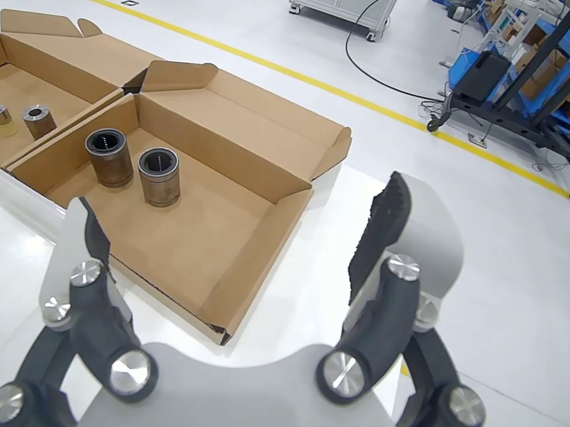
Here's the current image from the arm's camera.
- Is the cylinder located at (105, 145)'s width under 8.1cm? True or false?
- true
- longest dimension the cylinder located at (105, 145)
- 8.3cm
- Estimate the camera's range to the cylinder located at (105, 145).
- 39.8cm
